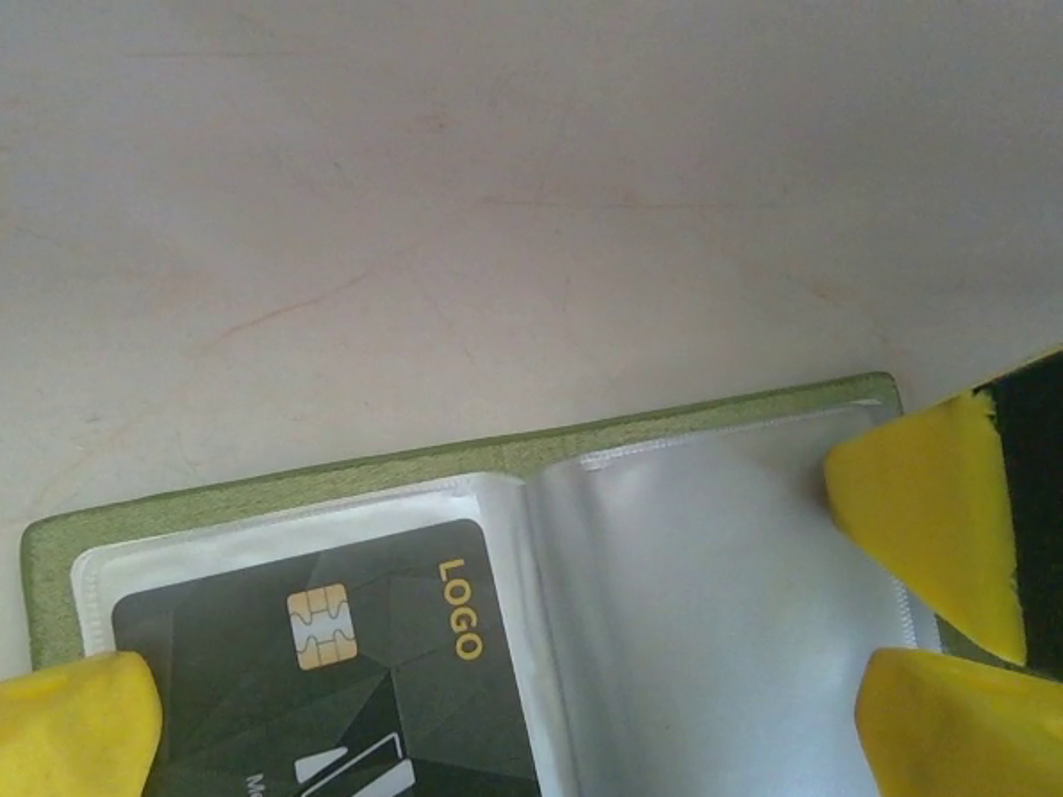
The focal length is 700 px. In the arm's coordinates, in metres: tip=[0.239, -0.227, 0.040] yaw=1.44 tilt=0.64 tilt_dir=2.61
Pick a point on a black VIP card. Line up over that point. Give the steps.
Black VIP card: pixel (343, 717)
Where the gripper would land: (471, 661)
Offset right in the picture ≈ -0.019 m
Offset up in the picture ≈ -0.008 m
Picture right, in the arm's axes = (cos(yaw), sin(yaw)) = (cos(1.44), sin(1.44)) = (0.130, 0.991)
Picture up, in the arm's axes = (-sin(yaw), cos(yaw)) = (-0.991, 0.130)
Move = offset right × picture right + offset up × picture up = -0.019 × (0.130, 0.991) + (-0.008) × (-0.991, 0.130) = (0.005, -0.020) m
New position = tip + move = (0.239, -0.227) + (0.005, -0.020) = (0.244, -0.247) m
Length of the move = √(0.005² + (-0.020)²) = 0.021 m
Lined up to begin with (within 0.02 m)? 0.021 ≥ 0.02, so no
